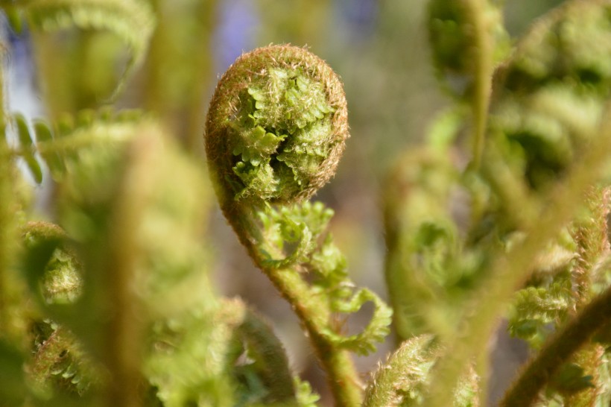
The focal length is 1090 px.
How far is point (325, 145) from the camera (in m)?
0.195
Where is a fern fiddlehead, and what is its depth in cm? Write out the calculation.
Position in the image: (274, 183)
Opposite edges: (253, 51), (346, 403)
Apparent span = sqrt((346 - 253)**2 + (403 - 51)**2) = 364 px
Actual span ~ 6.5 cm
Distance from the camera = focal length * actual span / apparent span = 1090 * 6.5 / 364 = 19.5 cm
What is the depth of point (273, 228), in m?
0.205
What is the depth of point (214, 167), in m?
0.191
